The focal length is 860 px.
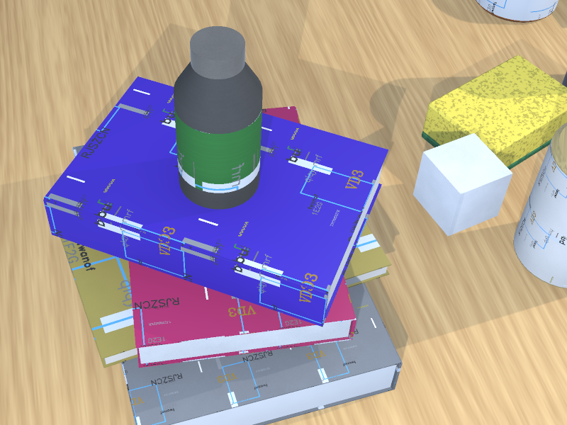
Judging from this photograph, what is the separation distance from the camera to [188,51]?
31.23 inches

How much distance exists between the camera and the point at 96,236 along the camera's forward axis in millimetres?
536

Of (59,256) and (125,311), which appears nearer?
(125,311)

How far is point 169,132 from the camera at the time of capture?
572 millimetres

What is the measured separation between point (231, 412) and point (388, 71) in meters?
0.385

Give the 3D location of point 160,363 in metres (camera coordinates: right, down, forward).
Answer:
(-0.075, 0.091, 0.521)

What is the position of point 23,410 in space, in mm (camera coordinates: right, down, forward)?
(-166, 126, 547)

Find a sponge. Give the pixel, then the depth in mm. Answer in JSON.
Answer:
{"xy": [501, 111], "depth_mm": 701}

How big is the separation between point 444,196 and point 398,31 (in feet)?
0.806

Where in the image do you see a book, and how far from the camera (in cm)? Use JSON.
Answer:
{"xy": [229, 247], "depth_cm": 51.0}

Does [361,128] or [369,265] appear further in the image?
[361,128]

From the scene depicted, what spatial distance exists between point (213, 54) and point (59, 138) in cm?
29.4

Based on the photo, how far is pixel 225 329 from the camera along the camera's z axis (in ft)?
1.683

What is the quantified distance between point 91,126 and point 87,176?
19.0 centimetres

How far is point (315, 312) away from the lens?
20.02 inches

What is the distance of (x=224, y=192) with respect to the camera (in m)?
0.518

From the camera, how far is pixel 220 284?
524 mm

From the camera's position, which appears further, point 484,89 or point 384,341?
point 484,89

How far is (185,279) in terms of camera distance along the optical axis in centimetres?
53.4
